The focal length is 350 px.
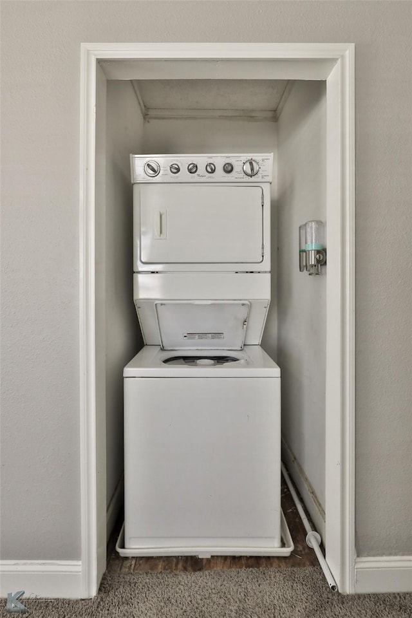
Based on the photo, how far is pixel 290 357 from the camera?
2184 mm

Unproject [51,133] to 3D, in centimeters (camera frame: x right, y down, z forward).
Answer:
(-57, -64, 128)

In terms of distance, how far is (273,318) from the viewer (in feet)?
8.20

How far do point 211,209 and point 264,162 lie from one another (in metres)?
0.36

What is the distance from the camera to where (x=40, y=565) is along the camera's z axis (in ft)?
4.32

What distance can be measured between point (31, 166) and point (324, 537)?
6.19 feet

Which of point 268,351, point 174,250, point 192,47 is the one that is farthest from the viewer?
point 268,351

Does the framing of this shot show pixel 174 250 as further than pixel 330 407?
Yes

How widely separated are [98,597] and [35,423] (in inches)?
26.6

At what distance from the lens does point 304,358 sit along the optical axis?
6.17 ft

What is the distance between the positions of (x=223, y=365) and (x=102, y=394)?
0.51 m

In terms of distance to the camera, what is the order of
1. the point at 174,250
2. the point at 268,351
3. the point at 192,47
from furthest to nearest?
the point at 268,351 → the point at 174,250 → the point at 192,47

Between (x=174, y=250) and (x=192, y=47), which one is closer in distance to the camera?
(x=192, y=47)

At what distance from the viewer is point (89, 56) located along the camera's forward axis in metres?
1.25

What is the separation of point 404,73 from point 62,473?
1936 mm

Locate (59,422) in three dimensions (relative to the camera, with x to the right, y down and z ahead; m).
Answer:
(-0.55, 0.43, 1.32)

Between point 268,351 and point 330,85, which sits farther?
point 268,351

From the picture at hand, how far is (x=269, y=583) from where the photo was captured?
4.42ft

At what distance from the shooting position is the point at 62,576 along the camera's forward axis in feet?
4.30

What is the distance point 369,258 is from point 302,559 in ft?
4.14

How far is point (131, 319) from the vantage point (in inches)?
83.1

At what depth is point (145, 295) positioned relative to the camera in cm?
182

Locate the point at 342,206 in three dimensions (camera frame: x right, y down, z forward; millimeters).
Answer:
(503, -377, 1286)
